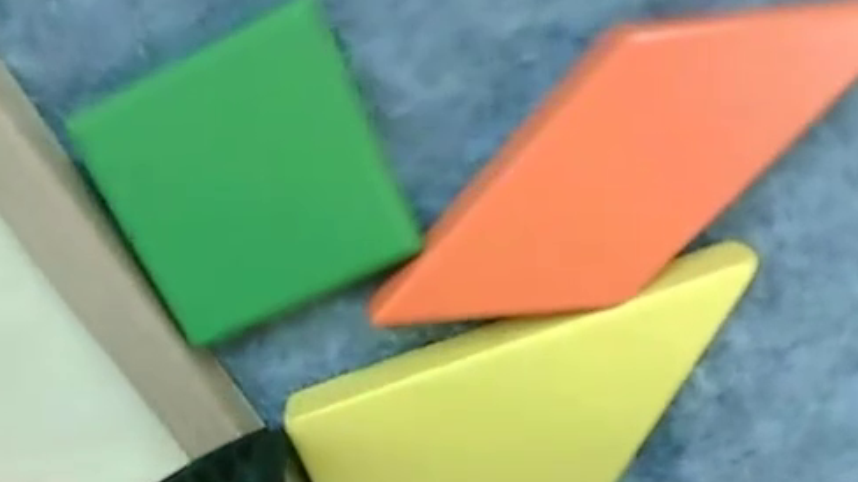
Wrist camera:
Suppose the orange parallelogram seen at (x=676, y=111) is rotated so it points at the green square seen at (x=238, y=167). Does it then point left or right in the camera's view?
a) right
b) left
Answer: b
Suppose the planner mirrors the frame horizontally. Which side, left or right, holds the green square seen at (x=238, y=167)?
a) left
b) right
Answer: b
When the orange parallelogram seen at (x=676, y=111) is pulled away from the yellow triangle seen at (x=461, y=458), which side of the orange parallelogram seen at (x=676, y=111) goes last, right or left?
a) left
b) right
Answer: a
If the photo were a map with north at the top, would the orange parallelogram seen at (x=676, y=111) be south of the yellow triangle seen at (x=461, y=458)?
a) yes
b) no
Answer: b
